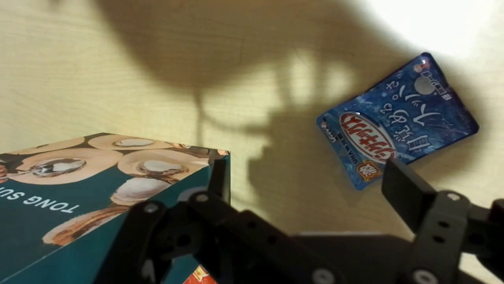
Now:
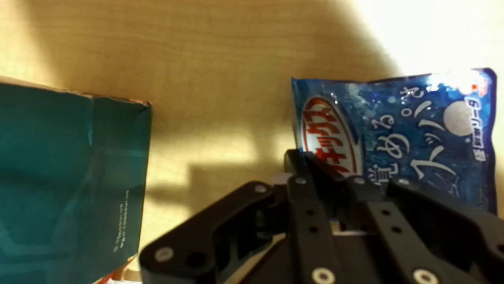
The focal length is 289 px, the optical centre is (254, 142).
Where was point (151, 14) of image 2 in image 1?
[218, 94]
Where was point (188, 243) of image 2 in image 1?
on the gripper
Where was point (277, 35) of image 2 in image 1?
[293, 103]
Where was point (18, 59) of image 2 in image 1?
[143, 123]
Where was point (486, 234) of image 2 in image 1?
on the gripper
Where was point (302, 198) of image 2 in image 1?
on the gripper
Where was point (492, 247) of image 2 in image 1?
on the gripper
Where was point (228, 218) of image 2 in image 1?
on the gripper
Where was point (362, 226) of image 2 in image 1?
on the gripper
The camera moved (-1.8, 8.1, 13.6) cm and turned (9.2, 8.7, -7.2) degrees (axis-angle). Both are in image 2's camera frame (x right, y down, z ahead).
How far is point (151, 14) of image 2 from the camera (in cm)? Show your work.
In image 1: (218, 94)
Lens distortion: small
Corrected for the turn = (218, 94) rotated by (-9.2, -8.7, 7.2) degrees = (177, 133)
Shift in y = 133 − 14 = 119 px
Pixels from centre = 133 − 142 = -9 px
Depth = (focal length × move down − pixels from centre × move ahead) / shift = (289 × 8.1 − (-9) × 13.6) / 119 = (2340.9 − (-122.4)) / 119 = 2463.3 / 119 = 20.7 cm
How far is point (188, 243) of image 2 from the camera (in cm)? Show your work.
In image 1: it moves with the camera, so can't triangulate
Estimated depth ≈ 9.0 cm
